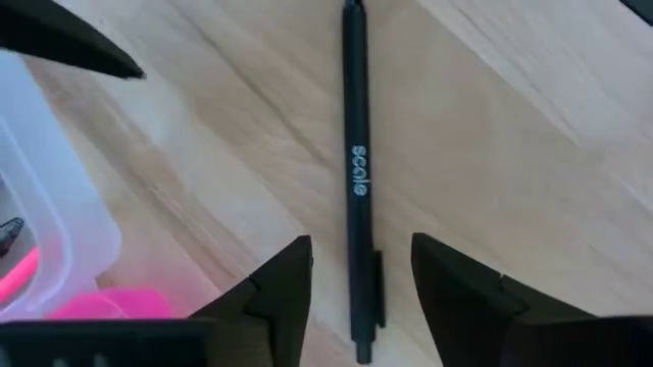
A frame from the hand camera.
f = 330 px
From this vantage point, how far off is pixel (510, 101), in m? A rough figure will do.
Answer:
Depth: 0.12 m.
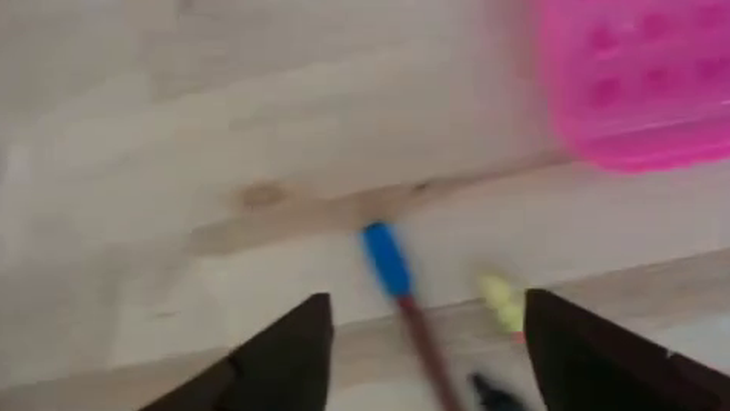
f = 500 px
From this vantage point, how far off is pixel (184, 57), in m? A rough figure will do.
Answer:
Depth: 0.17 m.
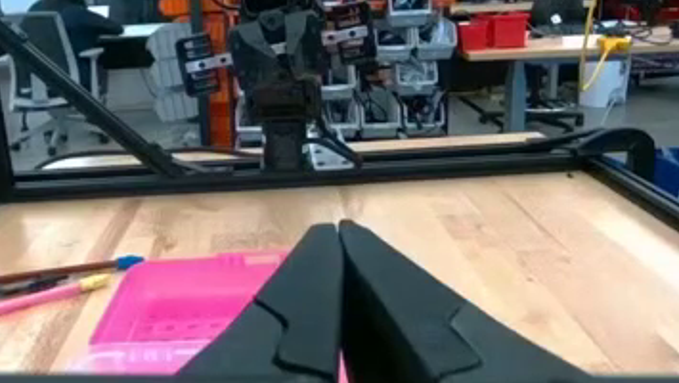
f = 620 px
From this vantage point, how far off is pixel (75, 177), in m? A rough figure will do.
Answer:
Depth: 0.76 m.
